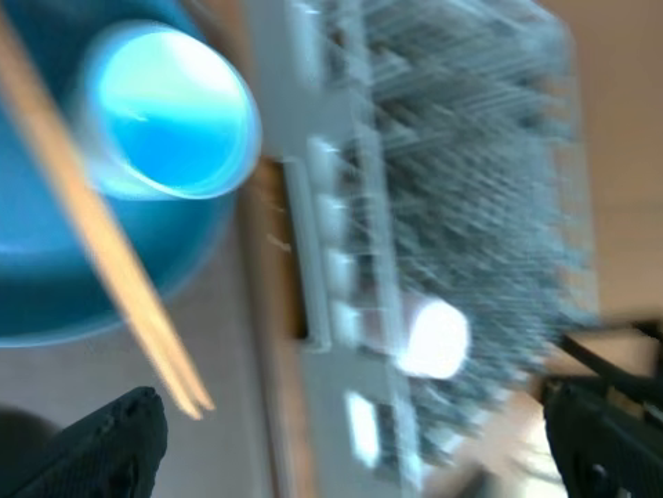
For the blue cup near <163, 119> to reach the blue plate near <4, 288>, which vertical direction in the image does it need to move?
down
Horizontally in the photo, is the path from the blue cup near <163, 119> to the blue plate near <4, 288> to the right or to the left?
left
